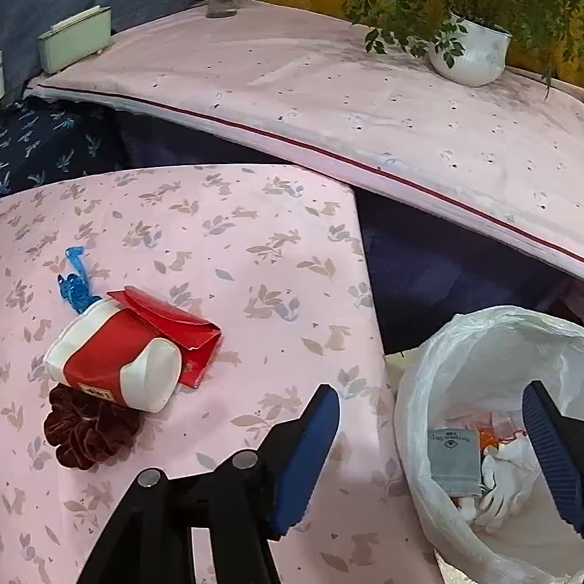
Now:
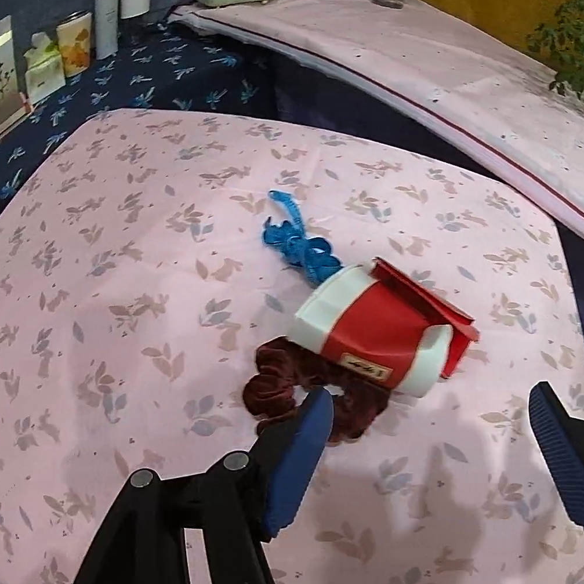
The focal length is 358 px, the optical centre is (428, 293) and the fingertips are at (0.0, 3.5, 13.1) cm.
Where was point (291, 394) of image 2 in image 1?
[68, 425]
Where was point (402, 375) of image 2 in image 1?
[120, 394]
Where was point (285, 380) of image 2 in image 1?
[66, 413]
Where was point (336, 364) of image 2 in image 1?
[92, 393]
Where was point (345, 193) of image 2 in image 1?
[124, 230]
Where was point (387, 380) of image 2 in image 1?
[116, 400]
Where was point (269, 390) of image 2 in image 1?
[55, 423]
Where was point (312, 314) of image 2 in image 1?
[55, 356]
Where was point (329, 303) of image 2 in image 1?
[70, 343]
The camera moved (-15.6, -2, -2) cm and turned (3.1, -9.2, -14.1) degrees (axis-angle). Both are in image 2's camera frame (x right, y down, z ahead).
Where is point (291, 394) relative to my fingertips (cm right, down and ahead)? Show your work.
Match in image 1: (68, 425)
Lens distortion: too large to triangulate
Depth by eye ≈ 18.7 cm
Right of the camera ≈ -7.8 cm
Down from the camera ≈ 5.8 cm
From the fingertips = (right, down, depth) - fingertips = (-7.8, 5.8, 18.7) - (0.0, 3.5, 13.1) = (-7.8, 2.3, 5.6) cm
If I closed now, would that point be between the fingertips? no
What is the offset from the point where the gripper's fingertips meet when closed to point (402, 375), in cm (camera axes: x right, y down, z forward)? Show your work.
Match in image 1: (120, 394)
Lens distortion: too large to triangulate
Depth by eye ≈ 19.3 cm
Right of the camera = (x - centre x) * depth / focal length = (402 - 428) * 19.3 / 358 = -1.4 cm
Down from the camera = (y - centre y) * depth / focal length = (375 - 293) * 19.3 / 358 = 4.4 cm
From the fingertips = (right, down, depth) - fingertips = (-1.4, 4.4, 19.3) - (0.0, 3.5, 13.1) = (-1.4, 0.9, 6.2) cm
If I closed now, would that point be between the fingertips? no
